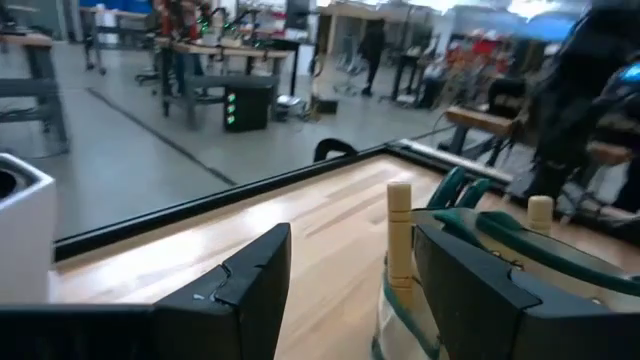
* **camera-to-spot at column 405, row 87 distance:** 5.31 m
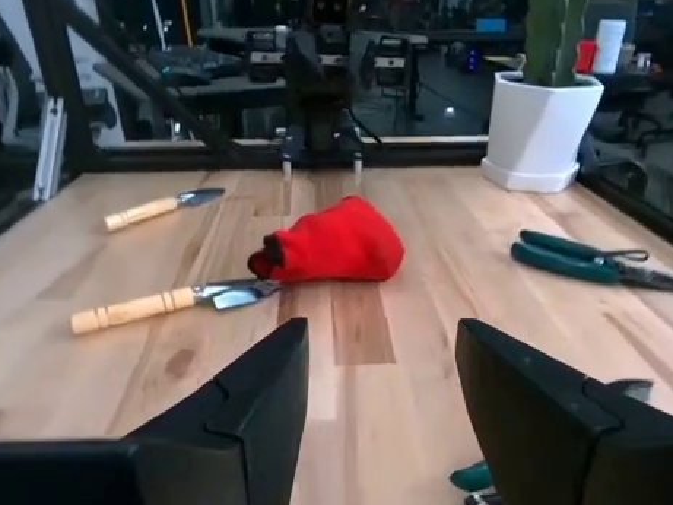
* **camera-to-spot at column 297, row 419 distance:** 0.09 m
